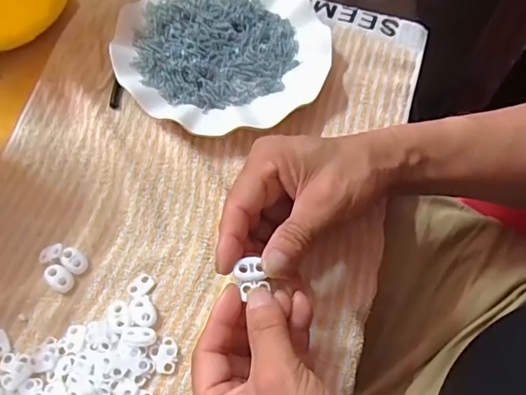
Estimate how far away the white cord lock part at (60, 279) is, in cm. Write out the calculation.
Endpoints: (46, 267), (71, 290)
True size ≈ 2.3 cm
Size in the image = √((71 − 46)² + (290 − 267)²) = 34 px
Focal length ≈ 470 px
Depth = focal length × true size / size in the image = 470 × 2.3 / 34 = 31.8 cm
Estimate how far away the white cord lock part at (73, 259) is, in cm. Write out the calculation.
Endpoints: (63, 249), (86, 270)
True size ≈ 2.2 cm
Size in the image = √((86 − 63)² + (270 − 249)²) = 31 px
Depth = focal length × true size / size in the image = 470 × 2.2 / 31 = 33.4 cm
